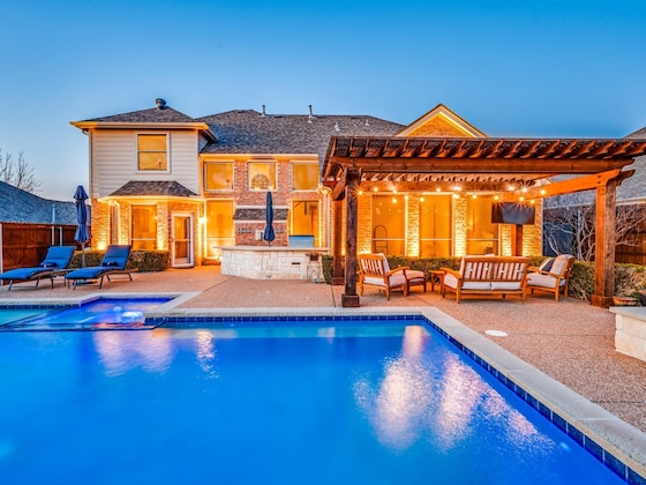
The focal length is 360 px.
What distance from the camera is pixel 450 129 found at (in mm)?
13455

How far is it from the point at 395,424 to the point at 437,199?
11446 millimetres

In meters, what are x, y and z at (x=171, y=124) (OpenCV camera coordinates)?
(-6.72, -5.24, 15.82)

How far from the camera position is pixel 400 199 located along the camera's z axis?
45.1 ft

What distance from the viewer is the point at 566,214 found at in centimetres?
1400

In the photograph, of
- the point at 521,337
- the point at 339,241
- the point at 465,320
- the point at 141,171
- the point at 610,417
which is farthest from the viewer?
the point at 141,171

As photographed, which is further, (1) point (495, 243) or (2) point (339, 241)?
(1) point (495, 243)

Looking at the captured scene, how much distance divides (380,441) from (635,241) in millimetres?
13575

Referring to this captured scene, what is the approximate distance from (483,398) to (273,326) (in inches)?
160

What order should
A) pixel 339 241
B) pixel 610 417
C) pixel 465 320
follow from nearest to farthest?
pixel 610 417, pixel 465 320, pixel 339 241

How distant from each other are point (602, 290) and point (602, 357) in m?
4.02

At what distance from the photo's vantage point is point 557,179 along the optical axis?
62.8ft

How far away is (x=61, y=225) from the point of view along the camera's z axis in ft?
47.0

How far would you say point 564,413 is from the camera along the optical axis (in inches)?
130

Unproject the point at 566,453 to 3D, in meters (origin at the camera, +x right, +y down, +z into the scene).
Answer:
(2.12, 1.83, 3.12)

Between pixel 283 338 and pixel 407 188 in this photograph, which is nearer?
pixel 283 338

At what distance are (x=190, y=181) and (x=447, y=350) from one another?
14.2 meters

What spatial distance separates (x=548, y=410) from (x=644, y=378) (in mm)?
1578

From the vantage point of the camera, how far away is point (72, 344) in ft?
20.4

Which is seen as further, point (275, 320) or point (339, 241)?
point (339, 241)

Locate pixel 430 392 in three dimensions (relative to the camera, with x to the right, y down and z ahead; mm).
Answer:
(1342, 1859, 4464)

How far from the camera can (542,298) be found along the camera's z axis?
9109mm

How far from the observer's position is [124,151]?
16.2 m
